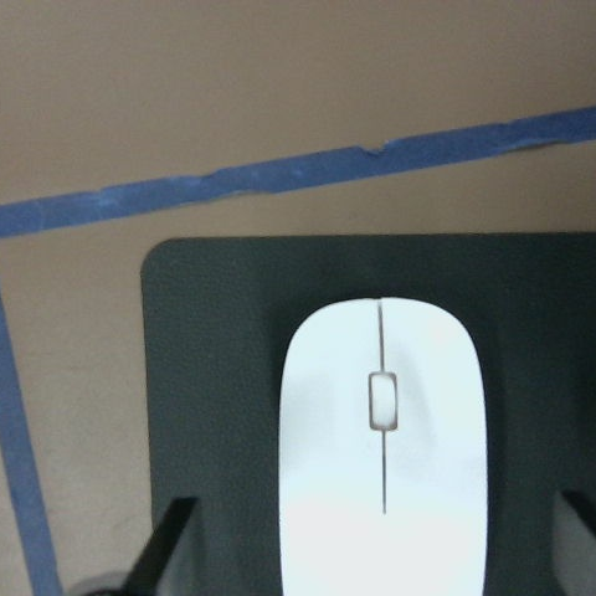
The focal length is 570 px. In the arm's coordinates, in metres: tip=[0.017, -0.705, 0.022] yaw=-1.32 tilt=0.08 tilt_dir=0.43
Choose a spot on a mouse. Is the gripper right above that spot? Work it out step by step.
Mouse: at (381, 460)
Spot straight below the gripper: (372, 492)
Error right in the picture ≈ 0.002 m
Error up in the picture ≈ 0.010 m
Picture right, in the arm's axes = (cos(yaw), sin(yaw)) = (cos(-1.32), sin(-1.32)) = (0.248, -0.969)
Picture up, in the arm's axes = (-sin(yaw), cos(yaw)) = (0.969, 0.248)
Move = error right × picture right + error up × picture up = 0.002 × (0.248, -0.969) + 0.010 × (0.969, 0.248) = (0.010, 0.001) m
Target = tip + move = (0.017, -0.705) + (0.010, 0.001) = (0.027, -0.704) m
Length of the move = √(0.010² + 0.001²) = 0.010 m
Lined up (within 0.02 m)? 0.010 < 0.02, so yes
